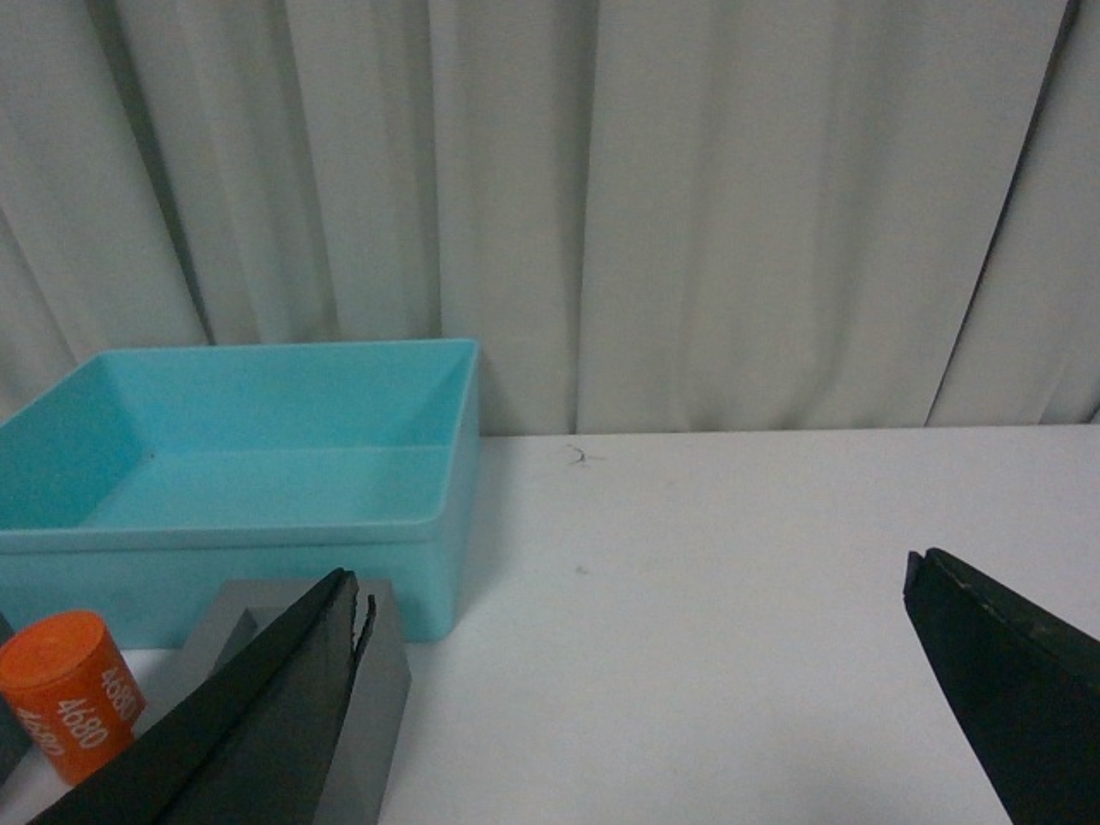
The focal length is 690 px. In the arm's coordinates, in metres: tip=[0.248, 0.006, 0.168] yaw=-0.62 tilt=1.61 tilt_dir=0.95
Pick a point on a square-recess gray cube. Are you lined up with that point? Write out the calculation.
Square-recess gray cube: at (389, 679)
Going straight down, the gripper lands: below the picture
Offset right in the picture ≈ -0.098 m
Offset up in the picture ≈ 0.171 m
Picture right, in the arm's axes = (cos(yaw), sin(yaw)) = (cos(-0.62), sin(-0.62)) = (0.814, -0.581)
Picture up, in the arm's axes = (-sin(yaw), cos(yaw)) = (0.581, 0.814)
Move = offset right × picture right + offset up × picture up = -0.098 × (0.814, -0.581) + 0.171 × (0.581, 0.814) = (0.020, 0.196) m
Target = tip + move = (0.248, 0.006) + (0.020, 0.196) = (0.268, 0.202) m
Distance to move = √(0.020² + 0.196²) = 0.197 m
Lined up (within 0.02 m)? 0.197 ≥ 0.02, so no
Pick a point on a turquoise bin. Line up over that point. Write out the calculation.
Turquoise bin: at (243, 550)
Going straight down, the gripper lands: below the picture
Offset right in the picture ≈ -0.180 m
Offset up in the picture ≈ 0.216 m
Picture right, in the arm's axes = (cos(yaw), sin(yaw)) = (cos(-0.62), sin(-0.62)) = (0.814, -0.581)
Picture up, in the arm's axes = (-sin(yaw), cos(yaw)) = (0.581, 0.814)
Move = offset right × picture right + offset up × picture up = -0.180 × (0.814, -0.581) + 0.216 × (0.581, 0.814) = (-0.021, 0.280) m
Target = tip + move = (0.248, 0.006) + (-0.021, 0.280) = (0.227, 0.286) m
Distance to move = √((-0.021)² + 0.280²) = 0.281 m
Already lined up (within 0.02 m)? 0.281 ≥ 0.02, so no
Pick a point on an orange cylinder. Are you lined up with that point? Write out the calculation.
Orange cylinder: at (69, 696)
Going straight down, the gripper lands: below the picture
Offset right in the picture ≈ -0.237 m
Offset up in the picture ≈ 0.141 m
Picture right, in the arm's axes = (cos(yaw), sin(yaw)) = (cos(-0.62), sin(-0.62)) = (0.814, -0.581)
Picture up, in the arm's axes = (-sin(yaw), cos(yaw)) = (0.581, 0.814)
Move = offset right × picture right + offset up × picture up = -0.237 × (0.814, -0.581) + 0.141 × (0.581, 0.814) = (-0.111, 0.252) m
Target = tip + move = (0.248, 0.006) + (-0.111, 0.252) = (0.137, 0.258) m
Distance to move = √((-0.111)² + 0.252²) = 0.275 m
Lined up (within 0.02 m)? 0.275 ≥ 0.02, so no
